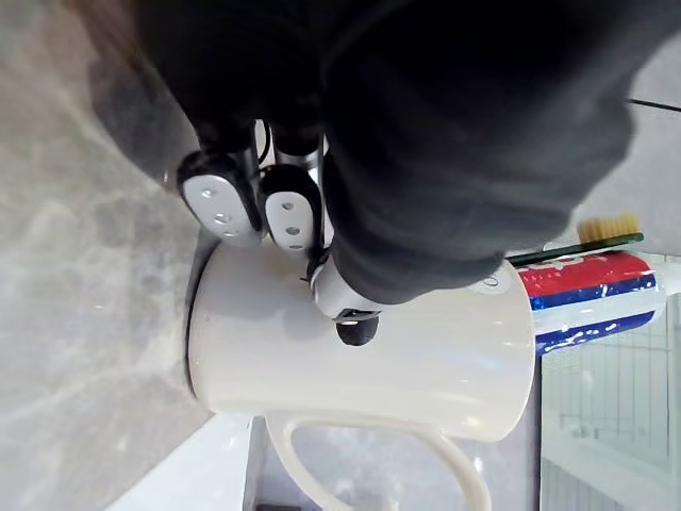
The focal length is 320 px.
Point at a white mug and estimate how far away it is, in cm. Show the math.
Pixel: (445, 367)
Endpoints: (189, 366), (527, 395)
Size in the image = √((527 - 189)² + (395 - 366)²) = 339 px
Real size ≈ 15.1 cm
Distance = focal length · real size / size in the image = 320 · 15.1 / 339 = 14.3 cm
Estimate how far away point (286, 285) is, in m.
0.145
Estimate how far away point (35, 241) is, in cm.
7.0
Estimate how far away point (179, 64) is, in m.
0.073
